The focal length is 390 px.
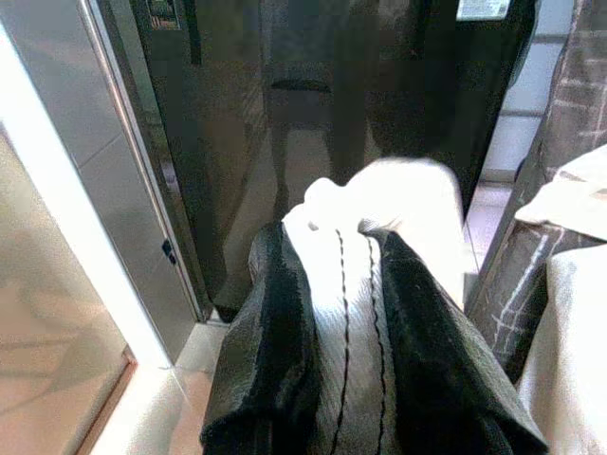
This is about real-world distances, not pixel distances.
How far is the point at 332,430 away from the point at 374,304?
0.021m

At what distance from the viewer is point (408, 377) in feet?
0.193

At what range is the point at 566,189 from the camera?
11.02 inches

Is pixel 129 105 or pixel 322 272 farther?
pixel 129 105

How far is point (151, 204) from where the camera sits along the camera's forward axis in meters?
0.730

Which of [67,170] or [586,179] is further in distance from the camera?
[67,170]

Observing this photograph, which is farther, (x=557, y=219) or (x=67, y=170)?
(x=67, y=170)

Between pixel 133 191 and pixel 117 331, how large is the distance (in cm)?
33.6

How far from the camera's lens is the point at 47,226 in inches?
24.63

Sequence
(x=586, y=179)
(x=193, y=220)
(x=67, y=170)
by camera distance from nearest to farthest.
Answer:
1. (x=586, y=179)
2. (x=67, y=170)
3. (x=193, y=220)

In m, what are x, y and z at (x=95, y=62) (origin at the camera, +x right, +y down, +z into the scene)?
(-0.297, -0.229, 0.547)

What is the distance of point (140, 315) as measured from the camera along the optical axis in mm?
772

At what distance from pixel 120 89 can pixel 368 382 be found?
0.654 meters

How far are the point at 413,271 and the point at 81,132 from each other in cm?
59.8

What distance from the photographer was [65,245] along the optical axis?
26.10 inches

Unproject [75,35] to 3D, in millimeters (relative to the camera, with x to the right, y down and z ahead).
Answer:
(-302, -248, 508)

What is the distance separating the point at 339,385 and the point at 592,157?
0.291 meters

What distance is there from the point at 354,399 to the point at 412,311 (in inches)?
0.67

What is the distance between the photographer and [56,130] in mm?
513

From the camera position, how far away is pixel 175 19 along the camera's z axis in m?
0.558

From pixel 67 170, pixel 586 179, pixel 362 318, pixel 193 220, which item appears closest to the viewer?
pixel 362 318

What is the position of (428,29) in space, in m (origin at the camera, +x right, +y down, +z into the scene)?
(0.162, -0.251, 0.500)

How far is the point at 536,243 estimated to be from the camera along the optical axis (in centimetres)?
30.8
